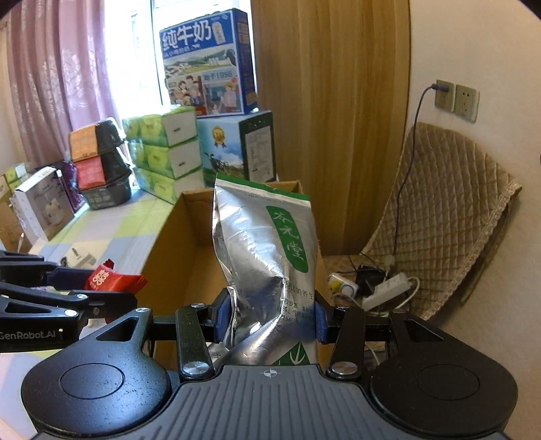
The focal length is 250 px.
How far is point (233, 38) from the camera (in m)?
0.448
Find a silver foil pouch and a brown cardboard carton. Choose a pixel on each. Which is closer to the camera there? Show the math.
Silver foil pouch: pixel (263, 228), depth ≈ 12.7 cm
Brown cardboard carton: pixel (183, 272), depth ≈ 40.7 cm
Comparison: 12.7 < 40.7
Closer: silver foil pouch
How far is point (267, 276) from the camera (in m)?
0.114
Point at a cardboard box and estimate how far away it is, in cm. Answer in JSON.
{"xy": [205, 52], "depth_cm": 48.2}
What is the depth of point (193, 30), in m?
0.446
